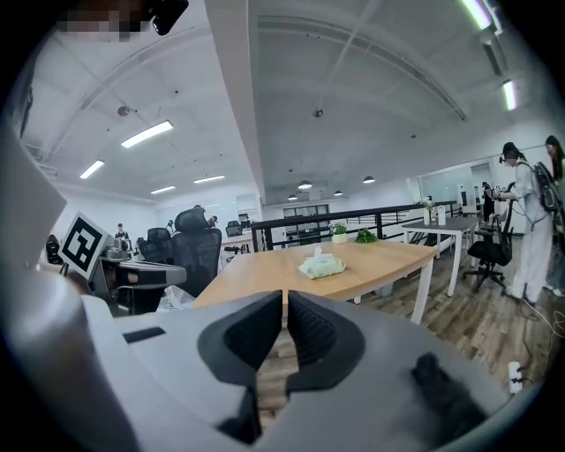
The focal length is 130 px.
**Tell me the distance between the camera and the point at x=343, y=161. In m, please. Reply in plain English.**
Around 5.05 meters.

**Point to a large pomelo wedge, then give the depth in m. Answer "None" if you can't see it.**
None

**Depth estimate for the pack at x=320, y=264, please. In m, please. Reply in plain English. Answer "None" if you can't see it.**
It's about 0.51 meters away.

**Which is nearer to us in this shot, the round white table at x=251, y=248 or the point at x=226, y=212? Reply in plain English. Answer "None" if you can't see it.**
None

